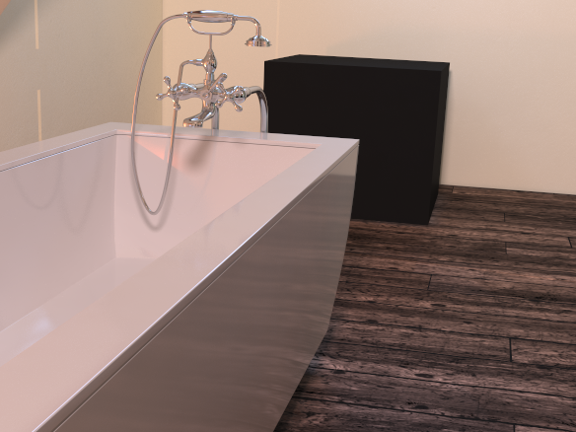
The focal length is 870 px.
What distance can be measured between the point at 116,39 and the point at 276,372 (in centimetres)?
344

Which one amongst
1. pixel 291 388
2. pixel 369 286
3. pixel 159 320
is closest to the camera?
pixel 159 320

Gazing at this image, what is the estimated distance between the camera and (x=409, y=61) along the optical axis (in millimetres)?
4800

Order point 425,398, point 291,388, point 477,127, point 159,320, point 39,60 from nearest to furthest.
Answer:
point 159,320 → point 291,388 → point 425,398 → point 39,60 → point 477,127

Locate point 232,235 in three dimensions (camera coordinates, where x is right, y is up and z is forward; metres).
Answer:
(-0.09, -0.03, 1.48)

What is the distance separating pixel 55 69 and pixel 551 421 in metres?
2.96

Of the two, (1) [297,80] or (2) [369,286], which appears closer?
(2) [369,286]

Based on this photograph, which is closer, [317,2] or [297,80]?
[297,80]

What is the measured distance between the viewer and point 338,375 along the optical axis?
254 centimetres

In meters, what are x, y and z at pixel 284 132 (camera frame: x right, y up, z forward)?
(-0.02, 0.42, 4.38)

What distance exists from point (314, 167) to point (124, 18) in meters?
3.18

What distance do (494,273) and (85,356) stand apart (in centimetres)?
281

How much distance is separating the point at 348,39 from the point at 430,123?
1306mm

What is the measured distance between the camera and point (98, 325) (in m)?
1.05

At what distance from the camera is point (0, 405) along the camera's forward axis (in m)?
0.84

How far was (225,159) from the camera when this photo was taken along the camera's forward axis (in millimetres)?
2568

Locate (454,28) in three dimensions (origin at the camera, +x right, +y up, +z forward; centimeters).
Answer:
(99, 112, 514)

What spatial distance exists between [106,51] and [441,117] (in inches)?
72.7

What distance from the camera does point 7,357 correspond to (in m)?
1.87

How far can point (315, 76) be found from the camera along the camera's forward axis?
168 inches

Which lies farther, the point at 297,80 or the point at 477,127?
the point at 477,127

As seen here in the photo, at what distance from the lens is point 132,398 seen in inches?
40.2

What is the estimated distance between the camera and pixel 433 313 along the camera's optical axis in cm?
308
